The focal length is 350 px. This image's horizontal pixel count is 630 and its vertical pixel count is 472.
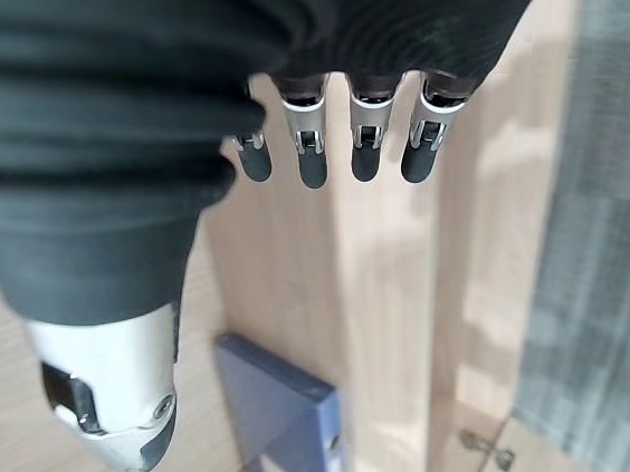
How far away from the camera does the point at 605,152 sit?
521mm

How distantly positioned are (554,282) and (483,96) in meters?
0.338

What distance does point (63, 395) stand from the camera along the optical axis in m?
0.066

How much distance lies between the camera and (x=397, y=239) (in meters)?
0.268

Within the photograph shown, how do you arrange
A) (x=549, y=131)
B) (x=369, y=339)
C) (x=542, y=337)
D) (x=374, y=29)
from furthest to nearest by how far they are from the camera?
(x=542, y=337), (x=549, y=131), (x=369, y=339), (x=374, y=29)

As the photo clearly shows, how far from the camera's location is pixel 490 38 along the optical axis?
0.076 m

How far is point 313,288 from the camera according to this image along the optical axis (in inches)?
12.57

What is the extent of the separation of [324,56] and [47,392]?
0.297 feet

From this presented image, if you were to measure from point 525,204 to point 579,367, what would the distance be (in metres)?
0.327

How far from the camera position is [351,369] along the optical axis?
1.060 feet

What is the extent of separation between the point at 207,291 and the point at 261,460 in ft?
0.828

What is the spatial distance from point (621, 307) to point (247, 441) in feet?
1.998

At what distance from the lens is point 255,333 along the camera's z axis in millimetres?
419

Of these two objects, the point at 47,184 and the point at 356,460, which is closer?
the point at 47,184

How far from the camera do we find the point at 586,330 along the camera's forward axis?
23.67 inches

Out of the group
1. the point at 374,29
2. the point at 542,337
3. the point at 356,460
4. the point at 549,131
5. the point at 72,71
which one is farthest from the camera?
the point at 542,337

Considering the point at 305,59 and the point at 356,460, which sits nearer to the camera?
the point at 305,59

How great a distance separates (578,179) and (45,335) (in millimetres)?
670

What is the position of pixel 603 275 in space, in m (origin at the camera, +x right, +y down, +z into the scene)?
(0.451, 0.062, 0.564)

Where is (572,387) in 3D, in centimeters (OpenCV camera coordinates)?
(46.7, 27.6, 64.0)

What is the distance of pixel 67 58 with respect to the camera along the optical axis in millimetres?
43

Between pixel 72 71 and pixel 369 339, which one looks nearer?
pixel 72 71

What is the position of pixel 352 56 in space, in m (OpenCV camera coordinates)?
(0.008, -0.037, 0.075)
